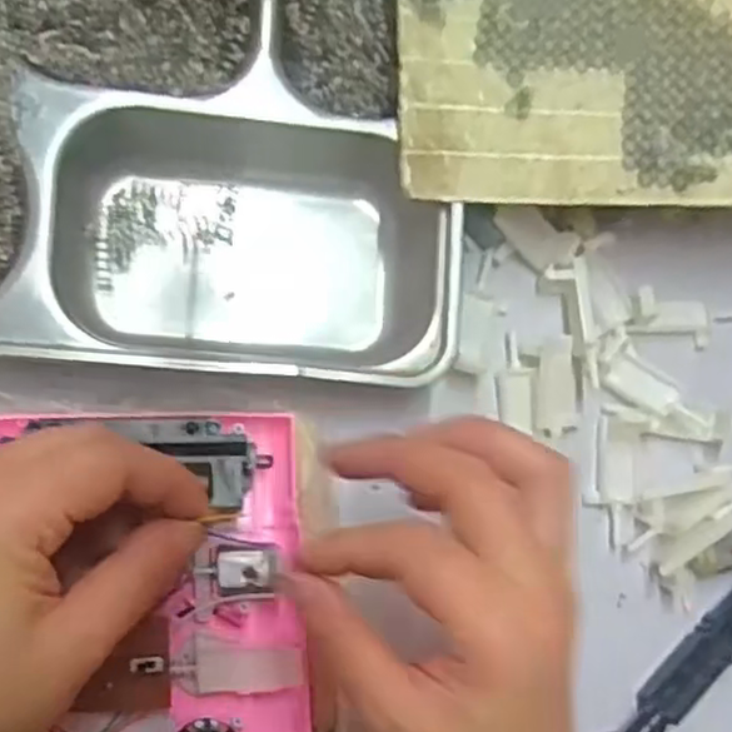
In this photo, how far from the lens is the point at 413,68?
0.390 metres

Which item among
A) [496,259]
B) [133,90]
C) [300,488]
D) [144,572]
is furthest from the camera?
[496,259]

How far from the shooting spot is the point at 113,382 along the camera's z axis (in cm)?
35.6

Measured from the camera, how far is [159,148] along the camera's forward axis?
378 millimetres

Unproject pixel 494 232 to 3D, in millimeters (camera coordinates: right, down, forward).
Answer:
(55, -55, 410)

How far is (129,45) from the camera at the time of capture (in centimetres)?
37.2

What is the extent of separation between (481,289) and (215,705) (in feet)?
0.723

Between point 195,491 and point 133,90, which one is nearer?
point 195,491

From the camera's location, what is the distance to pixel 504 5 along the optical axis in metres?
0.404

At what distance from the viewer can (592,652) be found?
39.0 cm

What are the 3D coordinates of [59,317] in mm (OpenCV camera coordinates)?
(-123, -18, 341)

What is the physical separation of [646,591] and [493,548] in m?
0.174

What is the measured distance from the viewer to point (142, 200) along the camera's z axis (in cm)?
38.7

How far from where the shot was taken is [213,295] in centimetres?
38.6

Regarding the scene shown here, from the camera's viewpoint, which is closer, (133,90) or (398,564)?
(398,564)

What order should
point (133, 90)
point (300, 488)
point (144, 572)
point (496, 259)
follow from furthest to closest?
point (496, 259) > point (133, 90) > point (300, 488) > point (144, 572)

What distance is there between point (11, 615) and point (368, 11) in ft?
0.998

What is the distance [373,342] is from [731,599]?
20.4cm

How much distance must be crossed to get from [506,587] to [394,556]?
34 millimetres

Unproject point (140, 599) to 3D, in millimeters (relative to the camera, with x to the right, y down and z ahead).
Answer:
(-69, 71, 247)

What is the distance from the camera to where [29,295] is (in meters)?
0.338

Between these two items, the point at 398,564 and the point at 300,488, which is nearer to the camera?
the point at 398,564

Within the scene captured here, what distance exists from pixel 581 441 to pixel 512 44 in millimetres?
171
